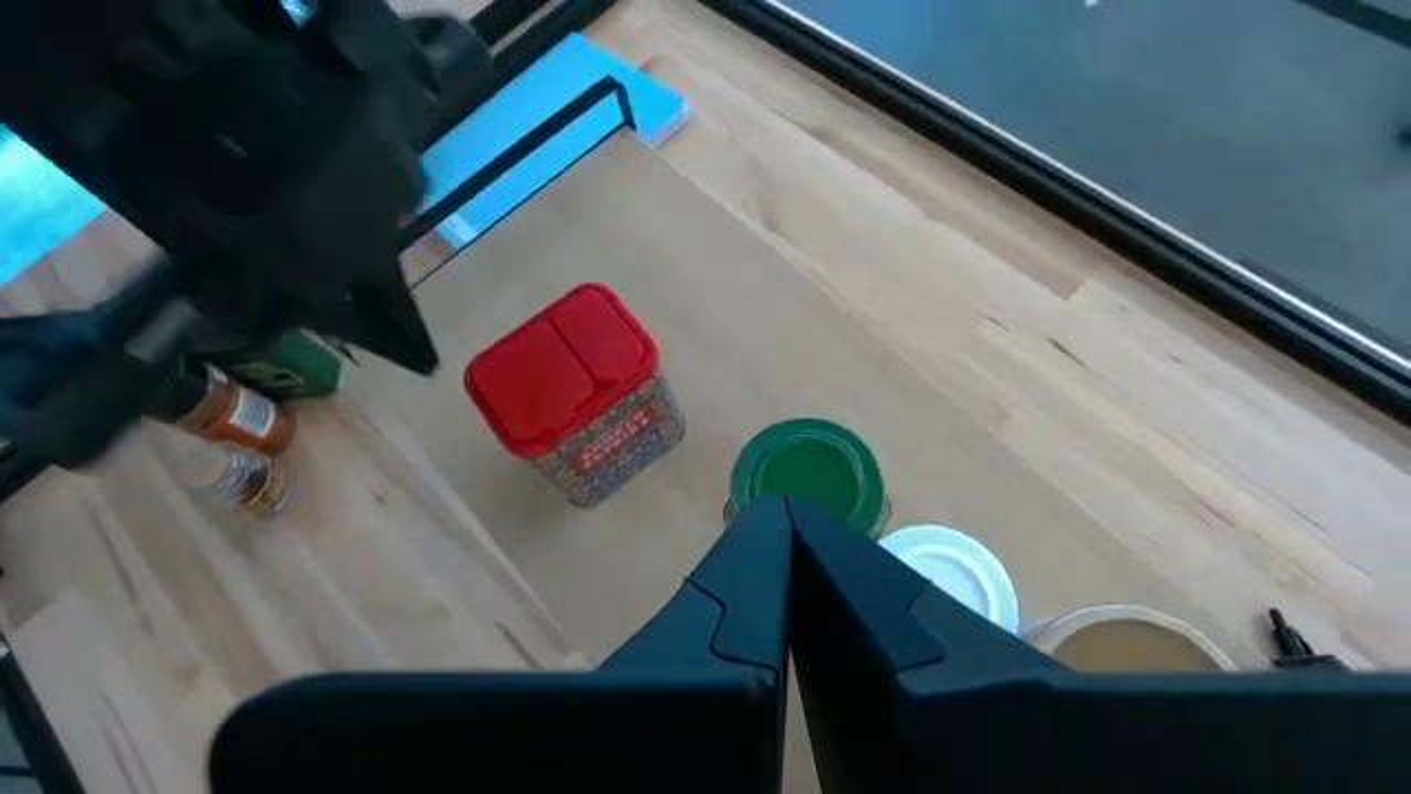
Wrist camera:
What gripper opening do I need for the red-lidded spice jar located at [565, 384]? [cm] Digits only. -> 6.4
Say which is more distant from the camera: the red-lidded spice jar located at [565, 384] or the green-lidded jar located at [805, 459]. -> red-lidded spice jar
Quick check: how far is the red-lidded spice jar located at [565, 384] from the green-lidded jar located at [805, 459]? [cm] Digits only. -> 9.7
